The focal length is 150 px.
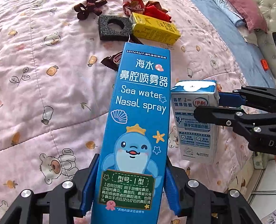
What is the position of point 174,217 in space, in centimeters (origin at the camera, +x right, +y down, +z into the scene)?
(7.1, 19.4, 21.5)

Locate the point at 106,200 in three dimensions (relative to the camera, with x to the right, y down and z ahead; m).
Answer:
(-0.020, 0.057, 0.080)

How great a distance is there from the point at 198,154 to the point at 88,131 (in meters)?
0.160

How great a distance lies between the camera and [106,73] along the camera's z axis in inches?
9.34

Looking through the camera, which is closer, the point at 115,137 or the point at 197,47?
the point at 115,137

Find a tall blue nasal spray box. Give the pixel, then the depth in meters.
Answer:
(139, 109), 0.107 meters

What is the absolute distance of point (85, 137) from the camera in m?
0.197

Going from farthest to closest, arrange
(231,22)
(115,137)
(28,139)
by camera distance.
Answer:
(231,22) → (28,139) → (115,137)

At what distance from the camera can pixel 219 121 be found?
128 millimetres

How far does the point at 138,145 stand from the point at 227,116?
3.65 inches

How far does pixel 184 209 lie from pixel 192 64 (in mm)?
361

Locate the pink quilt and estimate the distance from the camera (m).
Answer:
[11,104], 0.156 m

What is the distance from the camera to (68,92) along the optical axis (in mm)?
200

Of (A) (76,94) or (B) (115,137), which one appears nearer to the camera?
(B) (115,137)

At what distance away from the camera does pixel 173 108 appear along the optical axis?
0.169 m

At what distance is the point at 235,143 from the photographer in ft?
1.146

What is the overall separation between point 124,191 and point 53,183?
0.134 meters

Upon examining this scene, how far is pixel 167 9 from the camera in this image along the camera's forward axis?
41.0 cm

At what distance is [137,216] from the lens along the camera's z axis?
0.078 m

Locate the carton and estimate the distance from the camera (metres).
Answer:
[195,133], 0.171 metres
